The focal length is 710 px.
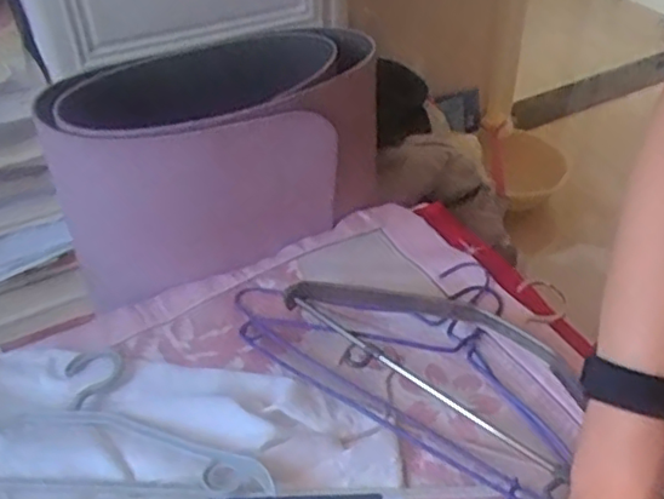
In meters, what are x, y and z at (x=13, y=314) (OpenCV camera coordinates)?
(-0.476, 0.097, 1.065)

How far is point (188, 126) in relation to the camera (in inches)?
27.77

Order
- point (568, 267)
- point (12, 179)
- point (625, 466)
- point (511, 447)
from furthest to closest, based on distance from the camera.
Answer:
1. point (568, 267)
2. point (12, 179)
3. point (511, 447)
4. point (625, 466)

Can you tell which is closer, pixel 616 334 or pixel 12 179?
pixel 616 334

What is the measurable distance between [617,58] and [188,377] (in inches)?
77.81

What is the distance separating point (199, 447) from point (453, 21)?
111.9 centimetres

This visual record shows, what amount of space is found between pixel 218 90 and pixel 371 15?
0.532 metres

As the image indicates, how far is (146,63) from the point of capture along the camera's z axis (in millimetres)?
803

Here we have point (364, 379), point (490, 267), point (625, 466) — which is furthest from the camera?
point (490, 267)

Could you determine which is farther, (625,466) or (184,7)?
(184,7)

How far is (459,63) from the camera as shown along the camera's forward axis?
154.2 cm

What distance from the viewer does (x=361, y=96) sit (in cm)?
81.9

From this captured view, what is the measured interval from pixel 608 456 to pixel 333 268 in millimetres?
434

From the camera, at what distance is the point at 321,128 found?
30.45 inches

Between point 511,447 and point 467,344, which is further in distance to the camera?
point 467,344

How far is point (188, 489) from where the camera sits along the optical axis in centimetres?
59.0

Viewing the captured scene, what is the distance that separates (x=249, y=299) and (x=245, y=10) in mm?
361

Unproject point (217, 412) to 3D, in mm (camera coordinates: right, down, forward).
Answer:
(-105, 150, 655)

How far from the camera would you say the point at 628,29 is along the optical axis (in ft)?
7.455

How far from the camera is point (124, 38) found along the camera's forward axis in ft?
2.610

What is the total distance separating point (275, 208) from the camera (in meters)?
0.803

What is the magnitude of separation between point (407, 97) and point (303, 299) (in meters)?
0.809

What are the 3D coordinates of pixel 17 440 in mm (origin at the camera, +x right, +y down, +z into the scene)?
(-281, 171, 638)
